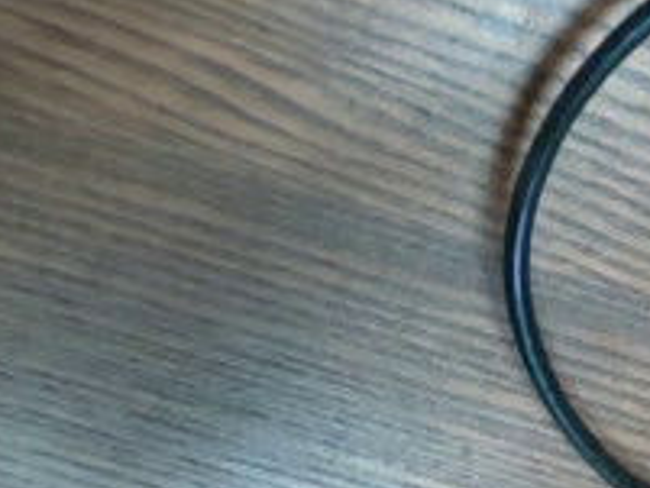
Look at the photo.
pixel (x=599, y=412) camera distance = 21.4 centimeters
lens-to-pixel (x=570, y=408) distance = 21.1 centimeters
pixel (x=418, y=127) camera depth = 19.6 centimeters
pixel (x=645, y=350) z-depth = 21.0 centimeters
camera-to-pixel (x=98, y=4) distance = 18.8 centimeters
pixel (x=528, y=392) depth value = 21.3 centimeters
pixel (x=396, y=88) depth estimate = 19.4 centimeters
